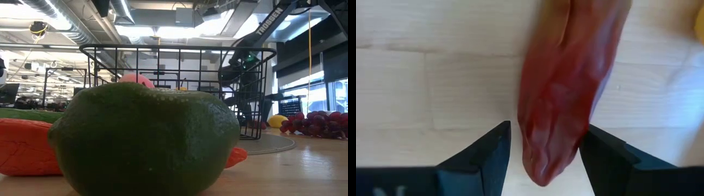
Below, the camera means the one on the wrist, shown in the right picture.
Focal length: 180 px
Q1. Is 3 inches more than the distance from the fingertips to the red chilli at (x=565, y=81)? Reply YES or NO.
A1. YES

